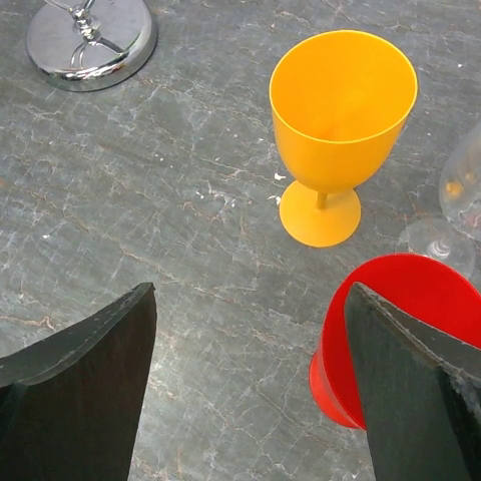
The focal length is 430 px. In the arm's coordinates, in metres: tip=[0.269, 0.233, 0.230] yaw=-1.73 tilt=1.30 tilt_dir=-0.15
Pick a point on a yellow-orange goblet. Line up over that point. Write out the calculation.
Yellow-orange goblet: at (343, 87)
Where the gripper would land: (266, 371)
Error right in the picture ≈ 0.058 m
Error up in the picture ≈ 0.172 m
Picture right, in the arm's axes = (cos(yaw), sin(yaw)) = (cos(-1.73), sin(-1.73)) = (-0.159, -0.987)
Picture up, in the arm's axes = (-sin(yaw), cos(yaw)) = (0.987, -0.159)
Move = error right × picture right + error up × picture up = 0.058 × (-0.159, -0.987) + 0.172 × (0.987, -0.159) = (0.161, -0.085) m
New position = tip + move = (0.269, 0.233) + (0.161, -0.085) = (0.430, 0.148) m
Distance to move = √(0.161² + (-0.085)²) = 0.182 m
Lined up before the move (within 0.02 m)? 0.182 ≥ 0.02, so no
